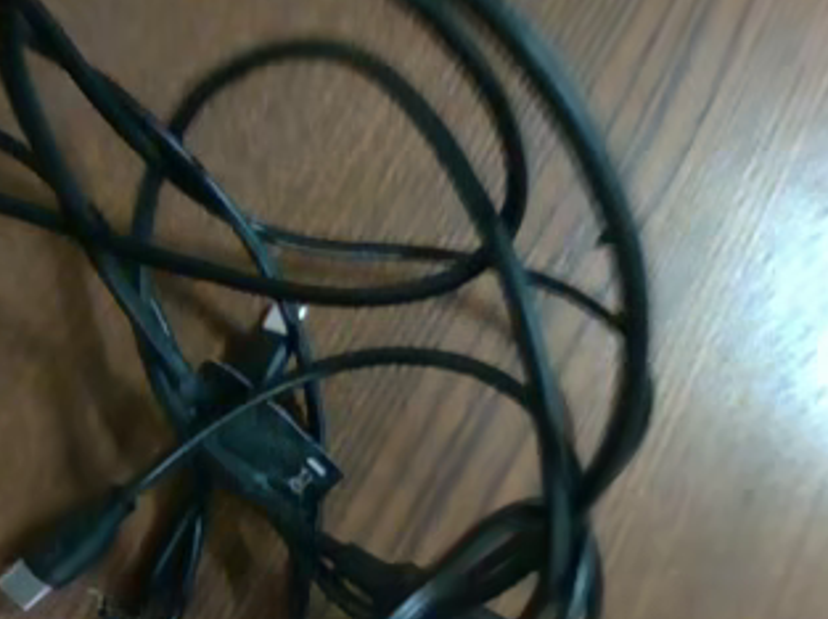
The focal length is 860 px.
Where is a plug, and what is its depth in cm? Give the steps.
Location: (72, 546)
Endpoints: (11, 599), (127, 498)
Size in the image = √((127 − 11)² + (599 − 498)²) = 154 px
Physical size ≈ 2.9 cm
Distance = focal length × physical size ÷ size in the image = 860 × 2.9 ÷ 154 = 16.2 cm
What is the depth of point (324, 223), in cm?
19.3
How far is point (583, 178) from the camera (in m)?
0.212
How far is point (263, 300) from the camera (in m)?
0.188
